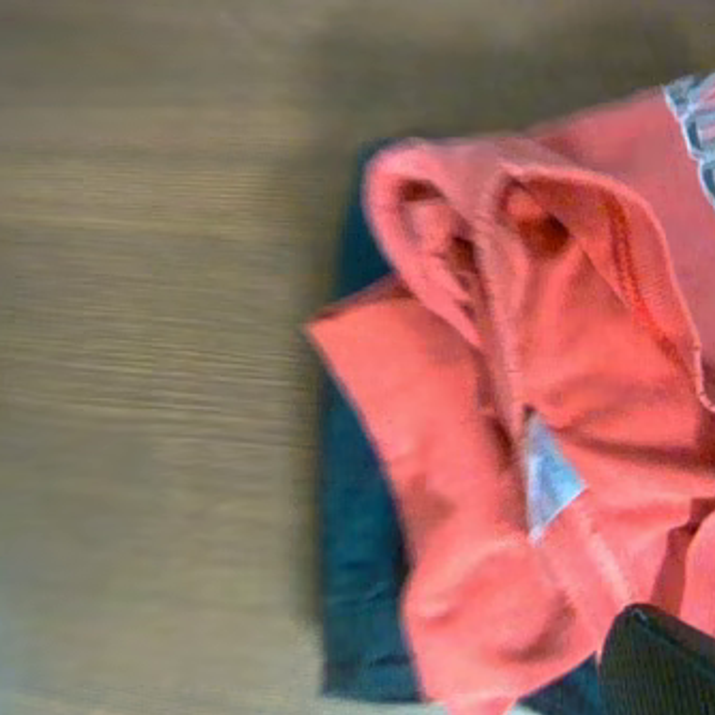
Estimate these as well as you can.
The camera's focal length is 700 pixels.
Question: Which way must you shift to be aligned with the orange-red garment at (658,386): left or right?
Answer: Right

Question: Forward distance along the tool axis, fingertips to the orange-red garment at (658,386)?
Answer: 15.1 cm

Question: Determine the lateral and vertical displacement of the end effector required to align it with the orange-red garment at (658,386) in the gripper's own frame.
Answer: Right by 13.2 cm, then down by 3.1 cm

